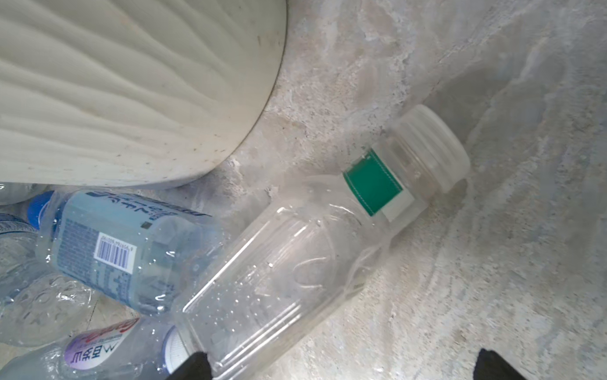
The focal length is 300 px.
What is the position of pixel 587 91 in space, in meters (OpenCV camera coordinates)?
(0.145, -0.047, 0.135)

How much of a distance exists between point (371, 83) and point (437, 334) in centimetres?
14.5

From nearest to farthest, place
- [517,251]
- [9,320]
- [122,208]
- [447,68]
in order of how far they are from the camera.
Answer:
[517,251] < [447,68] < [122,208] < [9,320]

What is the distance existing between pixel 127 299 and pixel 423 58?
8.48 inches

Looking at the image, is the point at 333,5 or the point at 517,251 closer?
the point at 517,251

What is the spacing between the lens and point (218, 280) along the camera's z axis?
0.153 m

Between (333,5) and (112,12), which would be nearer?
(112,12)

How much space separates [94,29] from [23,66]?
25mm

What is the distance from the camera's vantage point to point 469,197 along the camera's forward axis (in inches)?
6.06

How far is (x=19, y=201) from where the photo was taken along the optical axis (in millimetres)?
303

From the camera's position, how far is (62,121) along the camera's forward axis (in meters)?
0.137

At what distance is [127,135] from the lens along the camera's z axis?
0.527ft

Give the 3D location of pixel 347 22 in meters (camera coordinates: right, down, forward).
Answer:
(0.031, -0.104, 0.198)

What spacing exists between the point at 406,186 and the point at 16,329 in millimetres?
278

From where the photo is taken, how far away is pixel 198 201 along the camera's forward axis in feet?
0.782

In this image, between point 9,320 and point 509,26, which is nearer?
point 509,26

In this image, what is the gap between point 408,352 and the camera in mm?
160

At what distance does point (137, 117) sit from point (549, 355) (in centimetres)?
22.9

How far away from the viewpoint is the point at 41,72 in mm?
119

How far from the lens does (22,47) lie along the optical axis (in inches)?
4.34

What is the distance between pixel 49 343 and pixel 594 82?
15.14 inches

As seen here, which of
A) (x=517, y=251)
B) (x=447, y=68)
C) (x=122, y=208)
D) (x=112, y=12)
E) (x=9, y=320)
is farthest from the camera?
(x=9, y=320)

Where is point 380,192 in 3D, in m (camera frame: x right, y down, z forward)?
(0.035, 0.001, 0.129)
